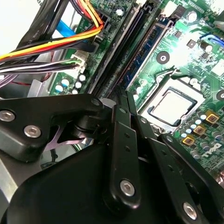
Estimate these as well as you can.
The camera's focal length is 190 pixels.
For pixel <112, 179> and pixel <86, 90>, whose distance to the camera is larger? pixel <86, 90>
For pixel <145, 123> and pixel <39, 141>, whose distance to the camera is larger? pixel <145, 123>
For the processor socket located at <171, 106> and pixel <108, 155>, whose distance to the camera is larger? processor socket located at <171, 106>
